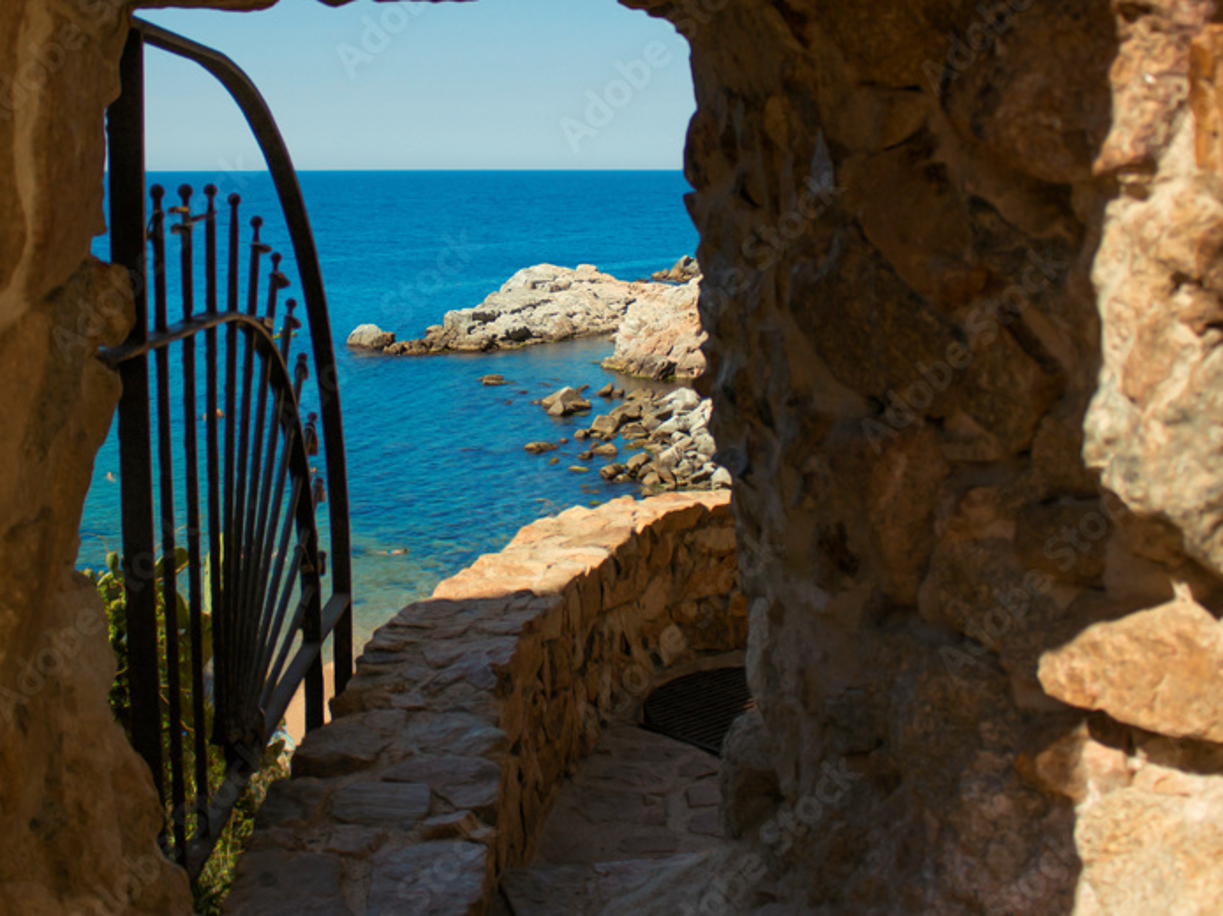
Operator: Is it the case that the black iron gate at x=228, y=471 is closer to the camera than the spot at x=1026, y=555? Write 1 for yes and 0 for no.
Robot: 0
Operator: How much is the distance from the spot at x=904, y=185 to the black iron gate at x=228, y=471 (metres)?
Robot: 1.43 metres.
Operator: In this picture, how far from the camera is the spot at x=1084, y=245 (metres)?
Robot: 2.48 metres.
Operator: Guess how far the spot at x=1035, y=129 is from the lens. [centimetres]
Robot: 248 centimetres.
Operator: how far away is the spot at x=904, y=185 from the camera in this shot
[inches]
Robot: 104 inches.
